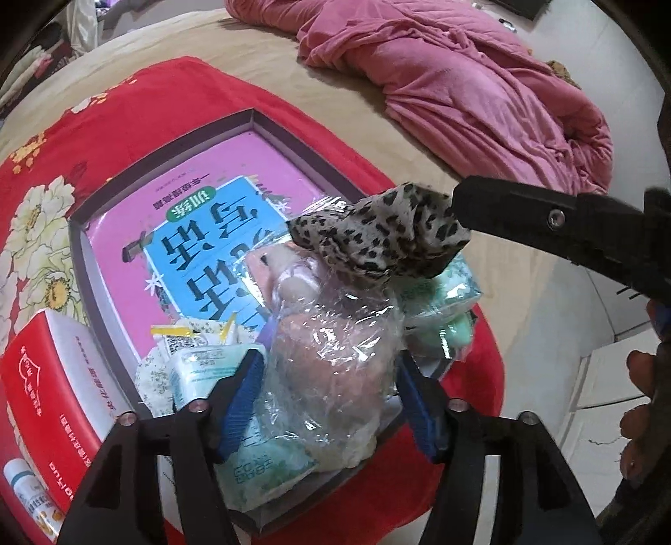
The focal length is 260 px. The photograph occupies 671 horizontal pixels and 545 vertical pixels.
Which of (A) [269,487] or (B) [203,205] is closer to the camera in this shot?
(A) [269,487]

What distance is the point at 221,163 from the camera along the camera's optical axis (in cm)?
21.8

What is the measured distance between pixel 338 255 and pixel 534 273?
326mm

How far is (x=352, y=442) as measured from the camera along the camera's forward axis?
0.320ft

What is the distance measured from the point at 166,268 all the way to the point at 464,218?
0.20m

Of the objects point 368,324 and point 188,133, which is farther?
point 188,133

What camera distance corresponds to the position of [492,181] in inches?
2.70

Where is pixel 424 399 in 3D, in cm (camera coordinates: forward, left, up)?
(8.0, -3.3, -3.9)

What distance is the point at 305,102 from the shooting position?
0.31m

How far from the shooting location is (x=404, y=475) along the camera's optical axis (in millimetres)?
150

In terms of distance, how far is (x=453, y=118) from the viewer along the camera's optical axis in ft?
0.82

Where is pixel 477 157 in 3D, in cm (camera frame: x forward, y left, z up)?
(26.1, -18.5, 16.3)

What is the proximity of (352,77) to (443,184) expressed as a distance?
0.954 ft

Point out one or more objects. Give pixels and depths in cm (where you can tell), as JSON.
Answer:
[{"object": "pink book", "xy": [188, 235], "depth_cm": 18.7}, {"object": "shallow grey box", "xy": [159, 166], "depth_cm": 19.4}, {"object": "small bottle", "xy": [25, 482]}, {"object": "smaller pack", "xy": [209, 369], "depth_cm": 10.1}, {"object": "leopard-print cloth", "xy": [377, 235], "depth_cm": 10.2}, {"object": "red carton", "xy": [46, 377]}]

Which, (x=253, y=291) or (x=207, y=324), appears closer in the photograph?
(x=207, y=324)

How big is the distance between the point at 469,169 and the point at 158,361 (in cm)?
37.5

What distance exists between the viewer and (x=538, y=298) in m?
0.27

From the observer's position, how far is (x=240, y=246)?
0.633ft
